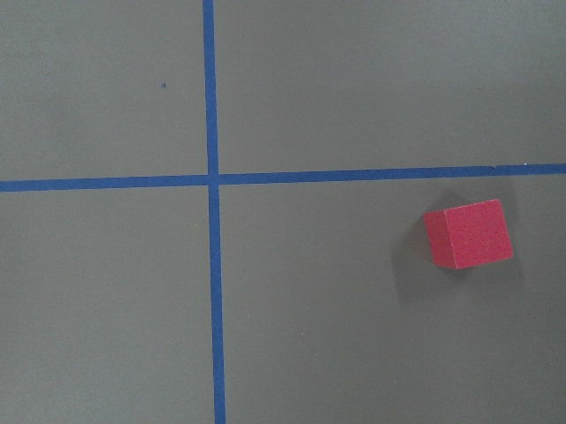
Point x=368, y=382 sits 38.3 cm from the camera.
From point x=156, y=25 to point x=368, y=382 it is 39.3 cm.
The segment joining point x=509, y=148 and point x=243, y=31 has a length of 28.0 cm.
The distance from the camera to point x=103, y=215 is 38.2 cm.
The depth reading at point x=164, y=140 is 38.7 cm.
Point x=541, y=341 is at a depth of 38.8 cm.
